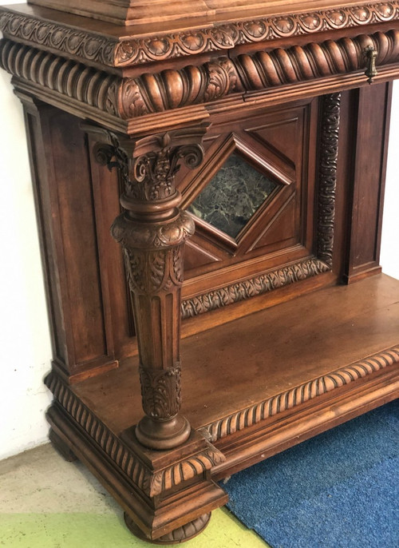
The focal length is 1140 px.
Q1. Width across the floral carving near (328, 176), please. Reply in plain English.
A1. Something like 0.04m.

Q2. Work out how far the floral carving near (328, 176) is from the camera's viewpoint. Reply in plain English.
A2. 2.82m.

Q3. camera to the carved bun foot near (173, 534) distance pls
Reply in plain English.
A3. The camera is 2.35m from the carved bun foot near (173, 534).

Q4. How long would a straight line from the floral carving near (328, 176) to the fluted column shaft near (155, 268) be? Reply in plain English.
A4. I get 0.84m.

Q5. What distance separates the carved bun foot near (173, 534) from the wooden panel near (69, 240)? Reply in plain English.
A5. Close to 0.66m.

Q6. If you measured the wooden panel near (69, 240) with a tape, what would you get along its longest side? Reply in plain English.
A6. It measures roughly 0.57m.

